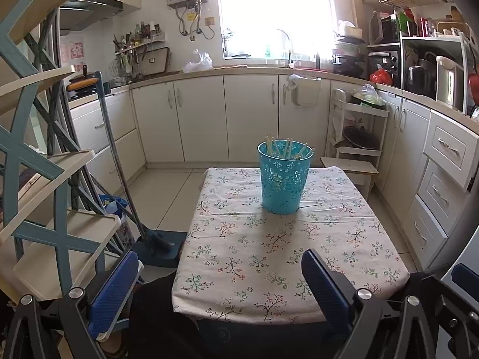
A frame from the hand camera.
To reach the floral cloth at pixel (286, 253), the small white cart would have to move horizontally in the image, toward the left.
Relative to the small white cart, the turquoise perforated holder at pixel (283, 178) in camera depth is closer.
Horizontally in the image, the small white cart is, relative to the turquoise perforated holder at pixel (283, 178), to the right.
Sliding the turquoise perforated holder at pixel (283, 178) over to the floral cloth at pixel (286, 253) would move it in the image in this vertical direction: down.
For the small white cart versus the floral cloth at pixel (286, 253) in the camera frame, the vertical direction is up.
